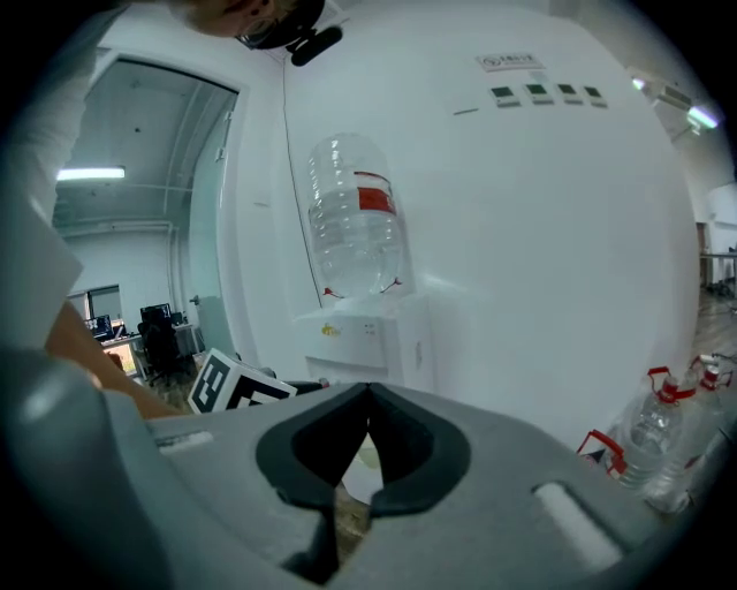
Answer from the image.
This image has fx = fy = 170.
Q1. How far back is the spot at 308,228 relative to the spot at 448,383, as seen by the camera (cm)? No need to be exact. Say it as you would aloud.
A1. twenty centimetres

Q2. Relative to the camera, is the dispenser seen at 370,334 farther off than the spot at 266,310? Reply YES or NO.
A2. NO

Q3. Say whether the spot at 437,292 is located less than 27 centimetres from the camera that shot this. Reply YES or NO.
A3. NO

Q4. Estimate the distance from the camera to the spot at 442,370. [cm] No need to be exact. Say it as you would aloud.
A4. fifty-four centimetres

